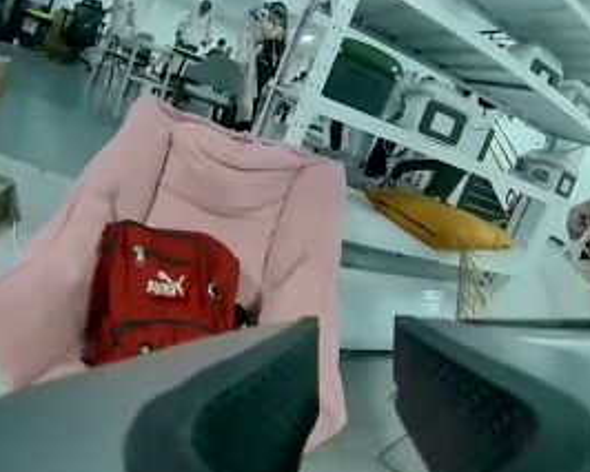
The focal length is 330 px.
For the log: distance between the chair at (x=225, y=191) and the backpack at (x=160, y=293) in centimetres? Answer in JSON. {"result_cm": 32.8}
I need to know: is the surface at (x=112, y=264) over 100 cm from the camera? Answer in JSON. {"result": false}
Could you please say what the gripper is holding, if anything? The gripper isn't holding anything.
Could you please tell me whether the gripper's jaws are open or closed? The gripper's jaws are open, with a gap between them.
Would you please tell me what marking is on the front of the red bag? A white Puma logo
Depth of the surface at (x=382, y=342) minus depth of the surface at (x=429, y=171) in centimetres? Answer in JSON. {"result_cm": -41.5}
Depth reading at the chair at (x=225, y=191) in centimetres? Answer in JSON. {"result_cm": 86.6}
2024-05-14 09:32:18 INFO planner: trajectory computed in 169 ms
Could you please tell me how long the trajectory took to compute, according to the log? 169 ms
